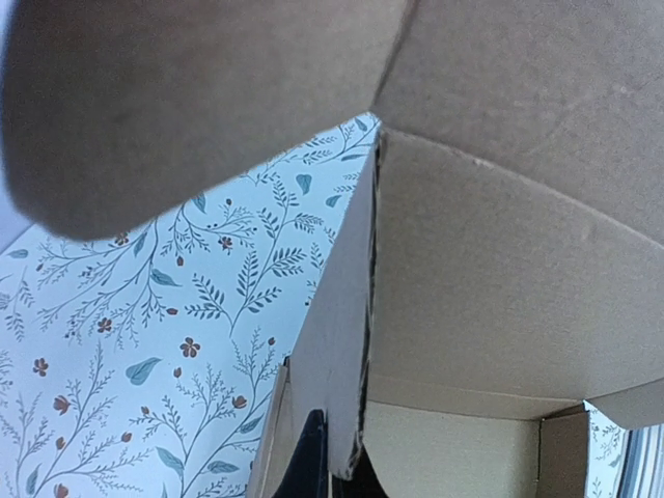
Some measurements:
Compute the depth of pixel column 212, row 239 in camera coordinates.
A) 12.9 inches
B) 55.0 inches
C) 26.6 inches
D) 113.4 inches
A) 12.9 inches
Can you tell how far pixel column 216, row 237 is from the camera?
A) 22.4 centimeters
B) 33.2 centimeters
B) 33.2 centimeters
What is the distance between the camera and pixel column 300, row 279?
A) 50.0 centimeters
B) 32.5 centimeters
B) 32.5 centimeters
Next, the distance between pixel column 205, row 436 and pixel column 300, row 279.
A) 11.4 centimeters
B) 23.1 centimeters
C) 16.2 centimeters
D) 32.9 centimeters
C) 16.2 centimeters
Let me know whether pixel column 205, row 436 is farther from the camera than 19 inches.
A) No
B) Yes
A) No
